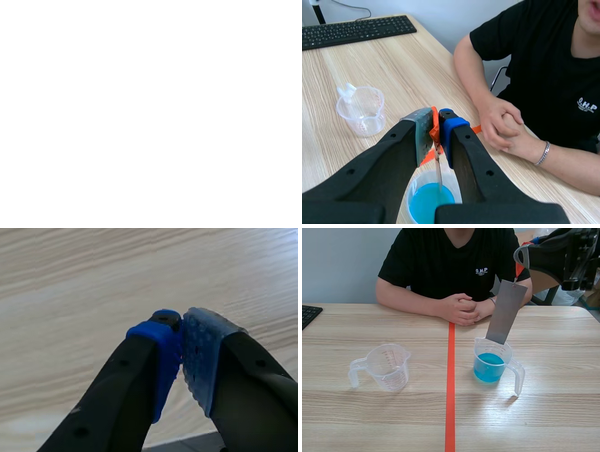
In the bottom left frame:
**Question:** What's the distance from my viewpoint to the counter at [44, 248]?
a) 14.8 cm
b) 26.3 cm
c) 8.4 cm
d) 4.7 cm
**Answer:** b

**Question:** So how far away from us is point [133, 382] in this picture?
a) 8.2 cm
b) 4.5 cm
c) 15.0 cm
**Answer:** a

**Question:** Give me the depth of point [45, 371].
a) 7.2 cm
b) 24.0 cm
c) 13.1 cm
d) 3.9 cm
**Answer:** b

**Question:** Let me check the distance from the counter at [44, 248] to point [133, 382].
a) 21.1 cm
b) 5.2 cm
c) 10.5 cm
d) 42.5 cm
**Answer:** a

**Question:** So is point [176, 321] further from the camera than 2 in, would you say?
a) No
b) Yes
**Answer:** b

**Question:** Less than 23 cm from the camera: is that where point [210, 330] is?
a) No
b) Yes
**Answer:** b

